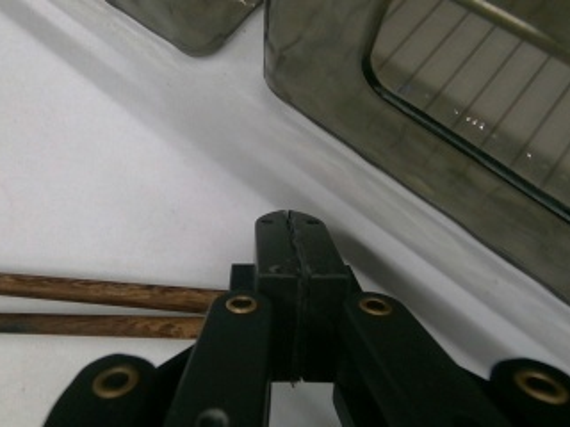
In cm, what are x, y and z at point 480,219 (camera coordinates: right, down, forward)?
(5.1, 0.2, 10.8)

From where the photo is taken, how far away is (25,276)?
0.355 ft

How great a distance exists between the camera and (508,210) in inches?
3.87

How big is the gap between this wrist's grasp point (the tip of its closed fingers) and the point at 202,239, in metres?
0.023

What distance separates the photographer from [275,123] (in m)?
0.129

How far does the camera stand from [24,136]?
0.124 metres

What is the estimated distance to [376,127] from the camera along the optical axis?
10.5cm

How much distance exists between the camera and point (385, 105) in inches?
3.83

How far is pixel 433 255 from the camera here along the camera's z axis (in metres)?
0.116

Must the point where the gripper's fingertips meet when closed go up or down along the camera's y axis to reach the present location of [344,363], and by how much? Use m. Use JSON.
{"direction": "down", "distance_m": 0.020}

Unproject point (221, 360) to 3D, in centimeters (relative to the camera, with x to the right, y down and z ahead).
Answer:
(-0.9, 2.1, 5.5)

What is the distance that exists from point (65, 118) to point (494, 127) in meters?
0.141

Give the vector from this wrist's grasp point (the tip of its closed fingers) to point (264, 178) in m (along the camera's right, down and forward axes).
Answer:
(-0.004, -0.017, 0.009)

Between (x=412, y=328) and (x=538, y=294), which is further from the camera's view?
(x=538, y=294)

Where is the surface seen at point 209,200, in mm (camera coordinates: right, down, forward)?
(-24, -4, 119)

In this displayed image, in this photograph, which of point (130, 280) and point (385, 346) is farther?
point (130, 280)

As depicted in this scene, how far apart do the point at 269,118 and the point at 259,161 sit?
16 mm

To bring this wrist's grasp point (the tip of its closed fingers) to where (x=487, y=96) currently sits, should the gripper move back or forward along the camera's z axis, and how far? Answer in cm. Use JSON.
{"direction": "forward", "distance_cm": 1.8}

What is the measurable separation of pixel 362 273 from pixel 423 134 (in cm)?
4.2

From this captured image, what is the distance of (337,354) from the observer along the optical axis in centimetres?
7.4

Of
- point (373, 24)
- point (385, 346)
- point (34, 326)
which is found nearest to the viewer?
point (385, 346)

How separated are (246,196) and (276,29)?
48 millimetres

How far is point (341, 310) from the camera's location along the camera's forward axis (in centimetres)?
7.2

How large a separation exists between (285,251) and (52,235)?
0.079 m

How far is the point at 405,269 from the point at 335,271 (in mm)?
48

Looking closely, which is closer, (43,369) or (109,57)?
(43,369)

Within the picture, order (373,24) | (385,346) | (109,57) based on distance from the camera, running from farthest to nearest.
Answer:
(109,57) > (373,24) > (385,346)
